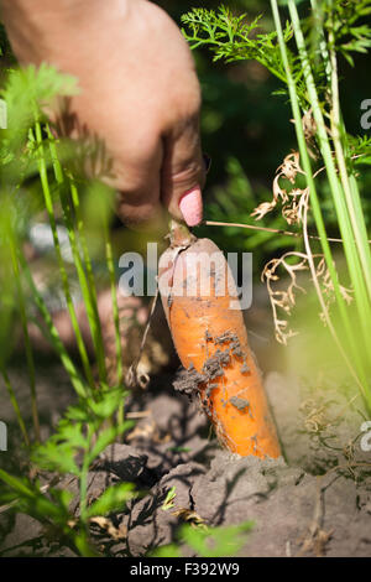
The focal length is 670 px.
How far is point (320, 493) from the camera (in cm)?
28.0
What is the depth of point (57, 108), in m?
0.281
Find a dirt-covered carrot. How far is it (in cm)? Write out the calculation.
Position in the image: (215, 344)
Opposite edges: (173, 223), (257, 456)
Apparent size = sqrt((257 - 173)^2 + (456 - 223)^2) = 248 px
Actual size: about 12.0 cm
Distance from the camera = focal length * actual size / apparent size = 670 * 12.0 / 248 = 32.4 cm
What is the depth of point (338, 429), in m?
0.327
